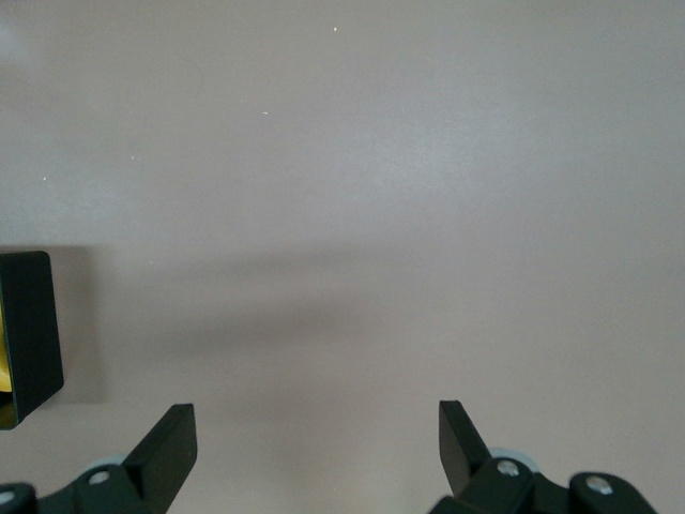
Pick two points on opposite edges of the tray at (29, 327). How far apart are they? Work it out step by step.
Physical size ≈ 23.3 cm
Edges: (32, 251), (32, 412)
Size in the image = 412 − 251 = 161 px
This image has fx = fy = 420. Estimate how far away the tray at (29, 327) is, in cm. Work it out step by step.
Depth = focal length × physical size ÷ size in the image = 420 × 23.3 ÷ 161 = 60.8 cm
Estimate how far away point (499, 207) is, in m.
0.589
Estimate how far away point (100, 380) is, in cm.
65.7
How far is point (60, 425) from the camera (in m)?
0.672
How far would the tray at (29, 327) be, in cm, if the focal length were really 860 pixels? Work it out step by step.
Depth = focal length × physical size ÷ size in the image = 860 × 23.3 ÷ 161 = 124.5 cm
